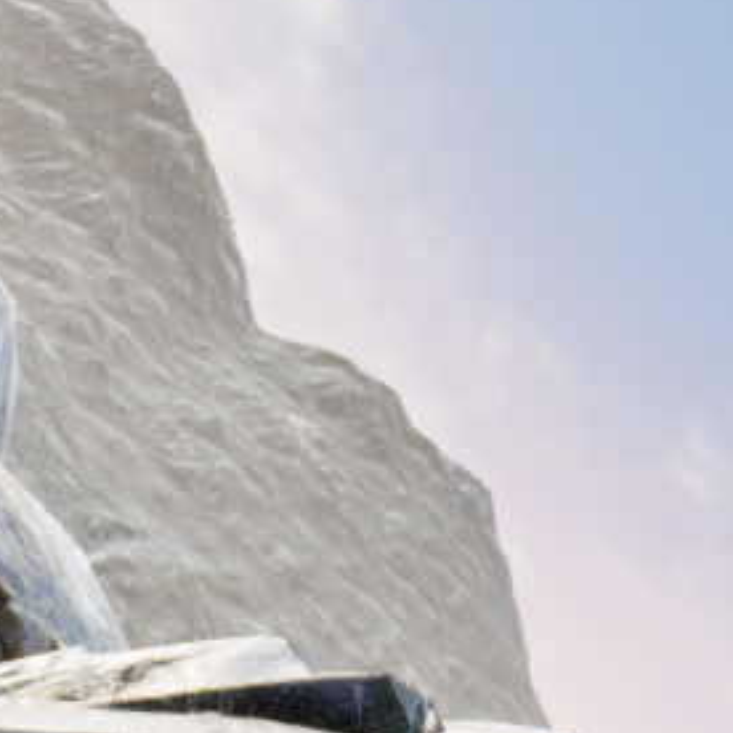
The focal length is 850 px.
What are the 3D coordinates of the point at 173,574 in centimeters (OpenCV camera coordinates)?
(-884, 908, 4149)

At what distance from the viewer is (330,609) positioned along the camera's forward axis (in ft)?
208

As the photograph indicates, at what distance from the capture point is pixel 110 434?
50.6 m

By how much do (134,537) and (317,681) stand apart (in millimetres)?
38025

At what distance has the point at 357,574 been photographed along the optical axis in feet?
248

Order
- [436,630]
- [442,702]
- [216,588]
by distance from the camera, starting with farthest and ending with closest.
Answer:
[436,630]
[442,702]
[216,588]

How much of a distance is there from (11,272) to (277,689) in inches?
2172

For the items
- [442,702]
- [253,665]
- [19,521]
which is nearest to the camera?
[253,665]

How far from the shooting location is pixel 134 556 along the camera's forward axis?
39.7 meters

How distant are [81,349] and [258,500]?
18.3 meters

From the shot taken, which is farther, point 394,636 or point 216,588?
point 394,636

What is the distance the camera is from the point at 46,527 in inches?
601

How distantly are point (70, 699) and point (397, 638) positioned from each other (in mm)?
68621

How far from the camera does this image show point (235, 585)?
50250 millimetres

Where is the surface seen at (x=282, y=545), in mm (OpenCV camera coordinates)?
(-5787, 11740, 62401)

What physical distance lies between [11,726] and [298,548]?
202 feet

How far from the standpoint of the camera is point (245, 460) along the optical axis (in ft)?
228

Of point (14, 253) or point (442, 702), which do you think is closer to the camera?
point (14, 253)

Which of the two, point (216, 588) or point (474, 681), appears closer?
point (216, 588)

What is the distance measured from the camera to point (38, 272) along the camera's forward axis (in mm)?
58574

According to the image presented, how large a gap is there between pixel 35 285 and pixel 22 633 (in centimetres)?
5315

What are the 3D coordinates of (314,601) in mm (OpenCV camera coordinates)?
(-3466, 15114, 61322)

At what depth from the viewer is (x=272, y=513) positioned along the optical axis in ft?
217
